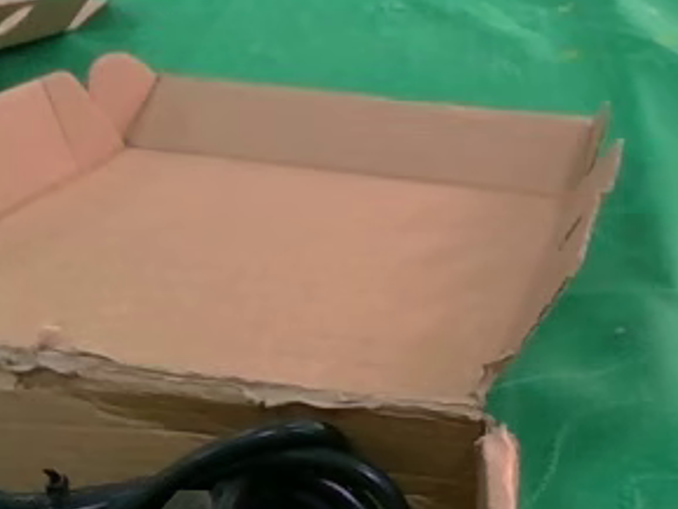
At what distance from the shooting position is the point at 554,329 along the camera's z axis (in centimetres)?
34.6

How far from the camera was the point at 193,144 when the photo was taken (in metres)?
0.473

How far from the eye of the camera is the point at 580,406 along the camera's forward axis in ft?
1.040

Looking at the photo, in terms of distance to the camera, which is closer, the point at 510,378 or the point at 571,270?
the point at 571,270

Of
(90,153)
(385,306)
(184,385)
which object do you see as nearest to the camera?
(184,385)

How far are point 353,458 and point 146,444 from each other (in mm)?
71

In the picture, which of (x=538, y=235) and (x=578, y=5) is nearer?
(x=538, y=235)

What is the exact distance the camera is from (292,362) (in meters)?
0.299

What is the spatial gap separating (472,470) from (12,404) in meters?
0.144

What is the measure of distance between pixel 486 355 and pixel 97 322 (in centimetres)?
13.1

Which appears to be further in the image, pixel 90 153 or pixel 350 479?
pixel 90 153

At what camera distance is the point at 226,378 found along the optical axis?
29.3 centimetres

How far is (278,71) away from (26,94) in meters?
0.147

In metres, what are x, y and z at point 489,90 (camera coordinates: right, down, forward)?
(0.081, -0.089, 0.492)

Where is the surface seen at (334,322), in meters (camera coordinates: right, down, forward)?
(-0.001, 0.022, 0.320)

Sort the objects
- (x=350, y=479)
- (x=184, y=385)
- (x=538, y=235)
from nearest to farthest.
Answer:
(x=350, y=479) < (x=184, y=385) < (x=538, y=235)

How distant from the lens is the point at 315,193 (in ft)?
1.375

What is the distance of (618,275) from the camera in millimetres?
366

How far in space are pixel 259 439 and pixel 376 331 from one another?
61 mm

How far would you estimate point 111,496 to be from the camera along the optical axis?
0.280m

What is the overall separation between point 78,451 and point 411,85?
0.903ft

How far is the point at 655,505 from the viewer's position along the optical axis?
0.930 ft

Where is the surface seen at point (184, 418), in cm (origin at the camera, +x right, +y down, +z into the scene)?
(-4.5, 4.9, 29.7)
